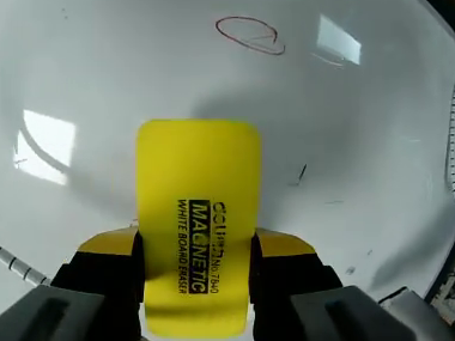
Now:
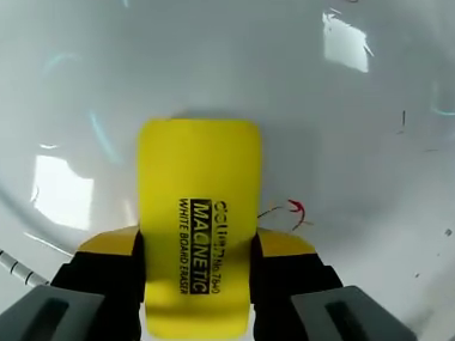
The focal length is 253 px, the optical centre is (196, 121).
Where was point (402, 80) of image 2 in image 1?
[312, 136]
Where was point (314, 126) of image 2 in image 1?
hidden
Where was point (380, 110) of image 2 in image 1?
[272, 164]
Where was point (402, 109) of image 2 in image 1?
[303, 164]
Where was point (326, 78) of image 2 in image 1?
hidden
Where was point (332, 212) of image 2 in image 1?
hidden
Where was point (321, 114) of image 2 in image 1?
hidden
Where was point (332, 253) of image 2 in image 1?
hidden
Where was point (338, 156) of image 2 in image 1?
hidden
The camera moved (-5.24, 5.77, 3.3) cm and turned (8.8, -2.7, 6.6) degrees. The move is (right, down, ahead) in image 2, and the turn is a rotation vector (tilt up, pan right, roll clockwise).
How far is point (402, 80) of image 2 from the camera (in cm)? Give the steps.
In image 1: (312, 136)
Lens distortion: too large to triangulate
Depth by eye ≈ 13.8 cm
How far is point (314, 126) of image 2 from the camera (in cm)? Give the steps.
In image 1: hidden, so can't triangulate
Depth by eye ≈ 13.0 cm
